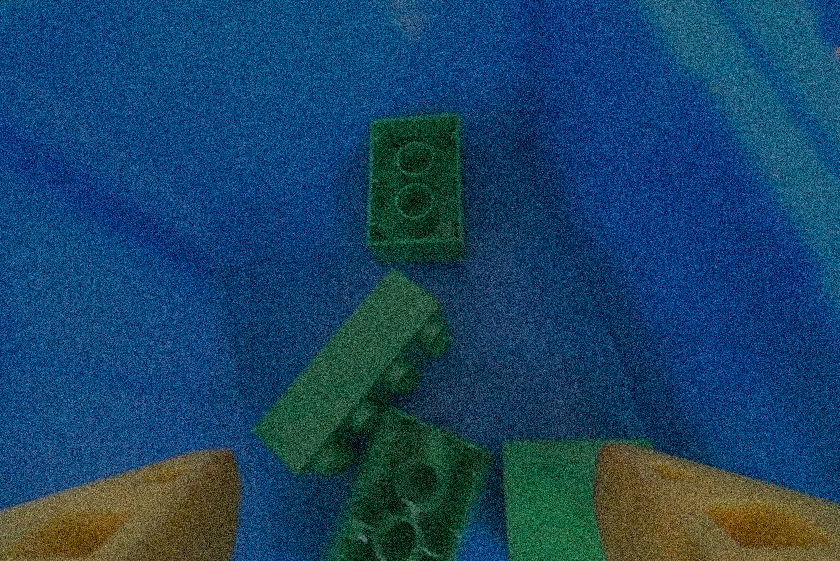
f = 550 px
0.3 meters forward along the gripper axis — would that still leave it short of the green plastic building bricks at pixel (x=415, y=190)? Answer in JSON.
{"estimate": false}
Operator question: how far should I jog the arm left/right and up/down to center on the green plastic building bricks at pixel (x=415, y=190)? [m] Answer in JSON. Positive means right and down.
{"right_m": 0.000, "down_m": -0.019}
